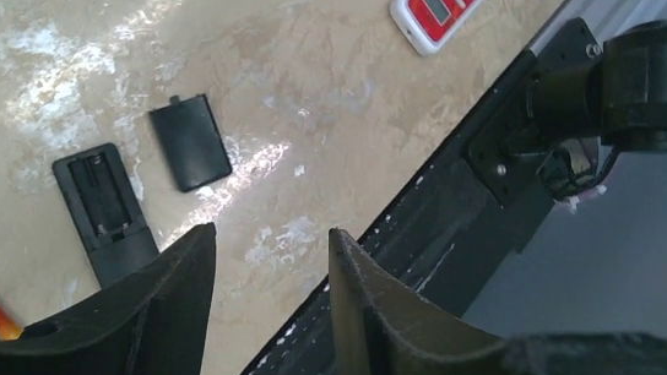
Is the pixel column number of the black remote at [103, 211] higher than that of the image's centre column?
no
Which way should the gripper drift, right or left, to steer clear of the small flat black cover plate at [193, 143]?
right
